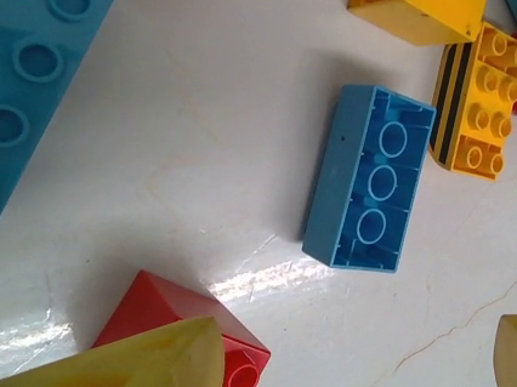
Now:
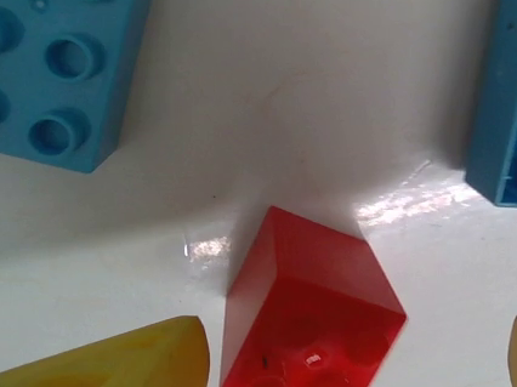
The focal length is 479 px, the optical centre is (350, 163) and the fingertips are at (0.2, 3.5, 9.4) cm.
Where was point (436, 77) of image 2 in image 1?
[285, 170]
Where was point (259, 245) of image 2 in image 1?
[130, 304]
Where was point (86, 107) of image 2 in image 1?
[7, 169]
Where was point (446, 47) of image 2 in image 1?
[294, 149]
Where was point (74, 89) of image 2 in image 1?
[0, 152]
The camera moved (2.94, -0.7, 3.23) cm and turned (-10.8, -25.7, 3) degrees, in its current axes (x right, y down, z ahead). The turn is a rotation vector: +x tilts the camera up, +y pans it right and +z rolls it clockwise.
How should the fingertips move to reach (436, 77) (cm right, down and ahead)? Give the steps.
Match in image 1: (285, 170)
Lens distortion: small
With the camera's turn undone = (285, 170) rotated by (10.8, 25.7, -3) degrees = (505, 73)
Disparity in x = 505 - 436 = 69 px
Pixels from centre = 505 - 350 = 155 px
Depth = (focal length * move right - pixels from centre * move ahead) / disparity = (479 * 2.94 - 155 * 3.23) / 69 = (1408.26 - 500.65) / 69 = 907.61 / 69 = 13.2 cm
Right of the camera = (x - centre x) * depth / focal length = (436 - 350) * 13.2 / 479 = 2.4 cm
Down from the camera = (y - centre y) * depth / focal length = (77 - 163) * 13.2 / 479 = -2.4 cm
Offset = (right, down, depth) - fingertips = (2.4, -2.4, 13.2) - (0.2, 3.5, 9.4) = (2.2, -5.9, 3.8) cm
Between the fingers? no
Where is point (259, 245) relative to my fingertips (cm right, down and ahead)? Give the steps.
Match in image 1: (130, 304)
Lens distortion: small
With the camera's turn undone = (130, 304) rotated by (10.8, 25.7, -3) degrees = (367, 205)
Disparity in x = 367 - 259 = 108 px
Pixels from centre = 367 - 350 = 17 px
Depth = (focal length * move right - pixels from centre * move ahead) / disparity = (479 * 2.94 - 17 * 3.23) / 108 = (1408.26 - 54.91) / 108 = 1353.35 / 108 = 12.5 cm
Right of the camera = (x - centre x) * depth / focal length = (259 - 350) * 12.5 / 479 = -2.4 cm
Down from the camera = (y - centre y) * depth / focal length = (245 - 163) * 12.5 / 479 = 2.1 cm
Offset = (right, down, depth) - fingertips = (-2.4, 2.1, 12.5) - (0.2, 3.5, 9.4) = (-2.6, -1.4, 3.1) cm
Between the fingers? no
